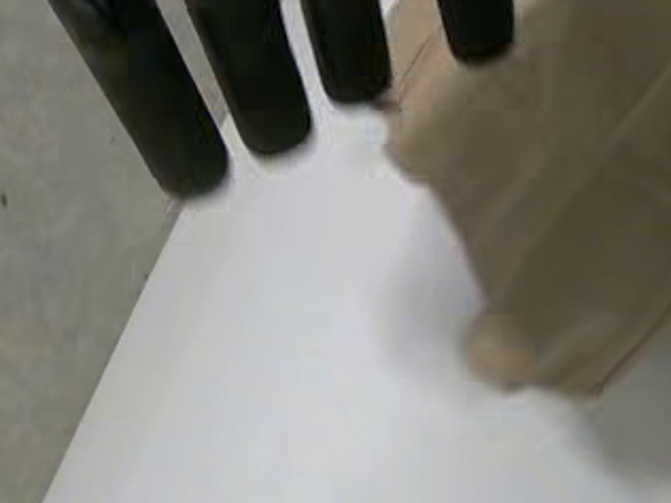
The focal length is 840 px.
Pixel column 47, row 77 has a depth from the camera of 60.4 centimeters.
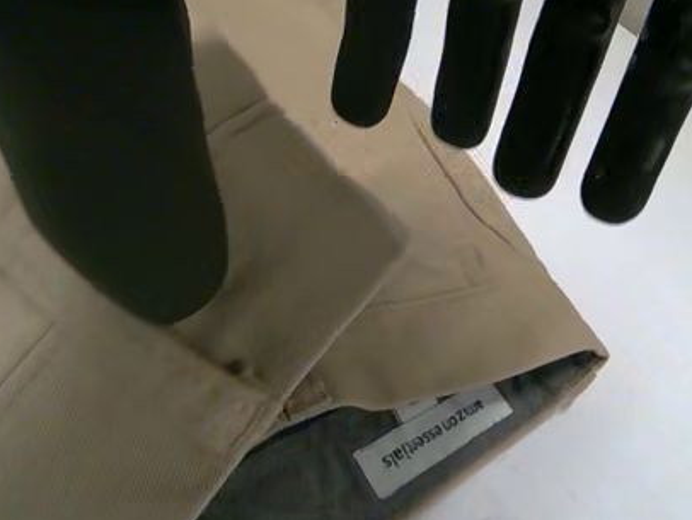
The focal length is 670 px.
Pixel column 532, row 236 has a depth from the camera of 34.6 centimeters.
